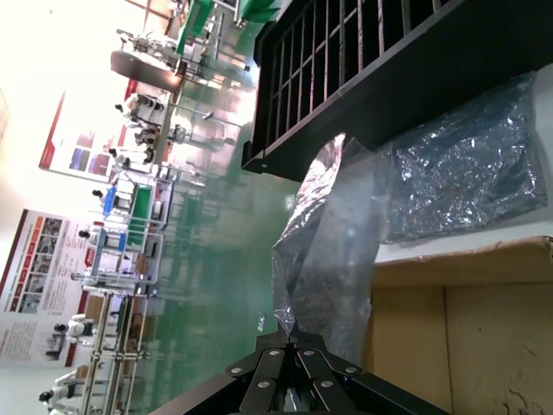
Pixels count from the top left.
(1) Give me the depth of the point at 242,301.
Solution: About 10.0 feet
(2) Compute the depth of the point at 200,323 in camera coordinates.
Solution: About 12.9 feet
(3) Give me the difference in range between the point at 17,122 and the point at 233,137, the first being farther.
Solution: About 7.6 feet
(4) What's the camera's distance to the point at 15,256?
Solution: About 20.8 feet
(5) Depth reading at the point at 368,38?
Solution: About 1.5 feet
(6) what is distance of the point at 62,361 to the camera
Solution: About 21.1 feet
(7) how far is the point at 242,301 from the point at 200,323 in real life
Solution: About 3.8 feet
